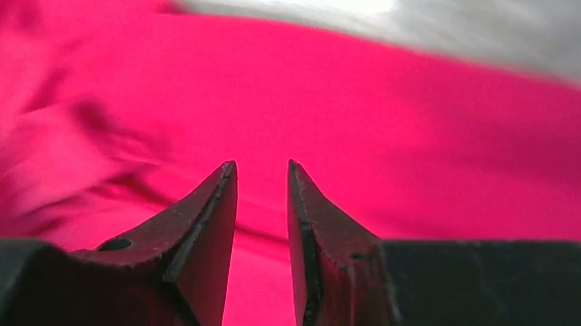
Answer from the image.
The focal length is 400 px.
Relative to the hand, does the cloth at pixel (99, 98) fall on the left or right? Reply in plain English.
Hmm, left.
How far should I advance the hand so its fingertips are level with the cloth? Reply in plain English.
About 10.8 cm.
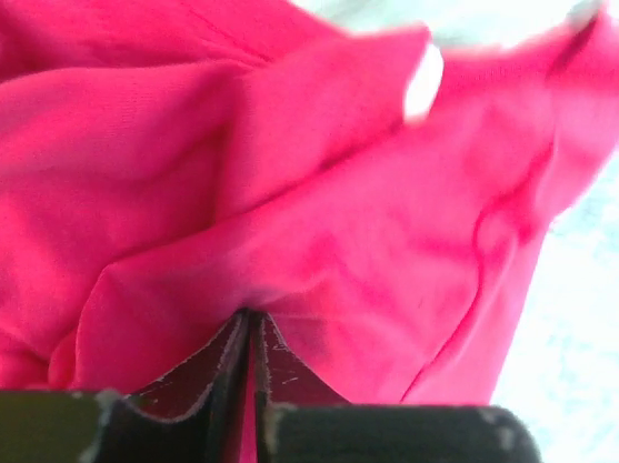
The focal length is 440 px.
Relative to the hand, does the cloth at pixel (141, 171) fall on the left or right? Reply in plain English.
Hmm, left.
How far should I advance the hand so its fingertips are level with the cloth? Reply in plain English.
About 1.8 cm.
